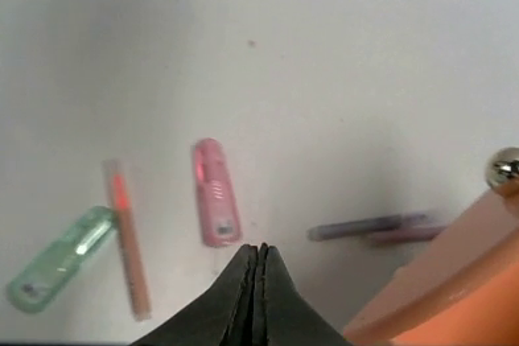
Which piece, left or right, would the translucent green plastic marker at (34, 288) land in if the picture were sliced top to bottom at a point between the pink marker at (217, 200) and the translucent green plastic marker at (34, 288)?
Answer:
Left.
To move the translucent green plastic marker at (34, 288) closer to the middle of the picture, which way would it have to go, right or left?
Answer:
Right.
Would a line sliding down from the top of the photo reach the translucent green plastic marker at (34, 288) before the pink marker at (217, 200)?
Answer:
No.
Scanning the image from left to right, would you reach the pink marker at (217, 200) after or before the gripper?
Answer:
Before.
